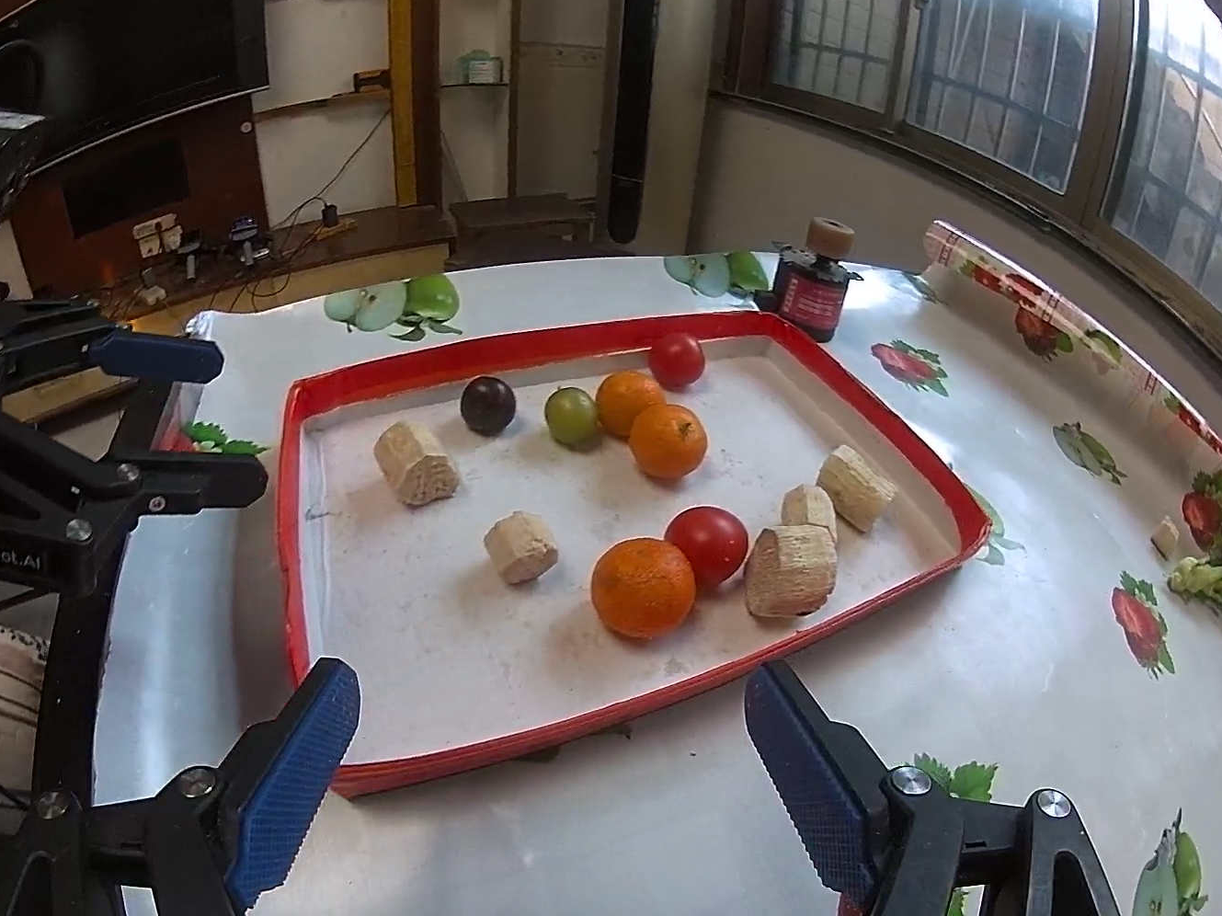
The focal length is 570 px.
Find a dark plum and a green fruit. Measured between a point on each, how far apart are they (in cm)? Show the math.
Dark plum: pixel (486, 406), depth ≈ 27.0 cm
Green fruit: pixel (569, 415), depth ≈ 26.7 cm
Difference in the image plane ≈ 4.0 cm
Depth difference = 27.0 - 26.7 = 0.3 cm
Distance = √(difference in the image plane² + depth difference²) = √(4.0² + 0.3²) = 4.0 cm
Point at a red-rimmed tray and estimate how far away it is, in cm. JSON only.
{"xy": [296, 523], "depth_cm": 21.5}
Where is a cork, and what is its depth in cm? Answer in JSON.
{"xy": [830, 239], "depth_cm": 32.9}
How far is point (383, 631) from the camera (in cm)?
20.2
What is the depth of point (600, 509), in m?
0.248
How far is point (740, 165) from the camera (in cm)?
166.7
